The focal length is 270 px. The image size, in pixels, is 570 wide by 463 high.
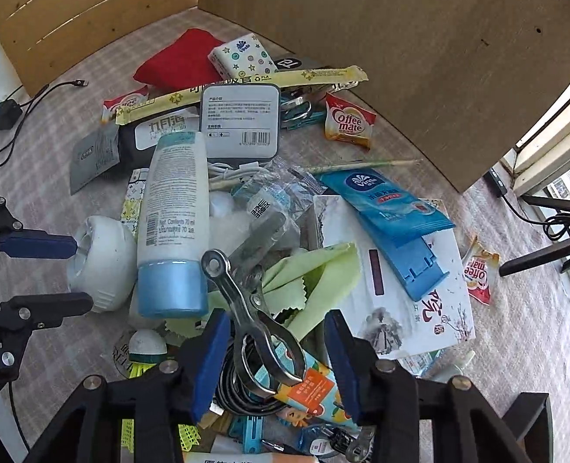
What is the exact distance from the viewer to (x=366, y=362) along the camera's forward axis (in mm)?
78

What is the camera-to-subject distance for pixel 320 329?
15.6 cm

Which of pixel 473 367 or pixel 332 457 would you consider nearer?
pixel 332 457

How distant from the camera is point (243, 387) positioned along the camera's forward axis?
0.136 m

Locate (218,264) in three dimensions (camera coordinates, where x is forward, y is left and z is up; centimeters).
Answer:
(14.4, 3.7, -1.8)

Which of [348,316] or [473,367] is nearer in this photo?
[348,316]

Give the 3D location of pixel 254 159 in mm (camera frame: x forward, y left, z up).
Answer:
(217, 25, 60)

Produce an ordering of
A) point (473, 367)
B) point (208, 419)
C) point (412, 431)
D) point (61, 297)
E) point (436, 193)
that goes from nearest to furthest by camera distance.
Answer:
point (412, 431), point (61, 297), point (208, 419), point (473, 367), point (436, 193)

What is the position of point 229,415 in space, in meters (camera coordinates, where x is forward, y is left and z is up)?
(0.152, 0.038, -0.128)

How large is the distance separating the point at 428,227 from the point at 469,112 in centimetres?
15.3

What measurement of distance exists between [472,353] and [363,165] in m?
0.204

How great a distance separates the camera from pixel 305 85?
0.752 feet

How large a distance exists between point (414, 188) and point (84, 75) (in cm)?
49.2

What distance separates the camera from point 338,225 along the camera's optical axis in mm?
184

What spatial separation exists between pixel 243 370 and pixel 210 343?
55 mm

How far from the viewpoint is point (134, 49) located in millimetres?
304

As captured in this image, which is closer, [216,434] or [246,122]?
[216,434]

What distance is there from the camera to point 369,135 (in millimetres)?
259

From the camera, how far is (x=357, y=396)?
2.57 inches

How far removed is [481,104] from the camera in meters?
0.182

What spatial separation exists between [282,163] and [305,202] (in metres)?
0.042

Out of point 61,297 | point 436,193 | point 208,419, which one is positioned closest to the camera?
point 61,297

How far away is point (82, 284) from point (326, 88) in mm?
276
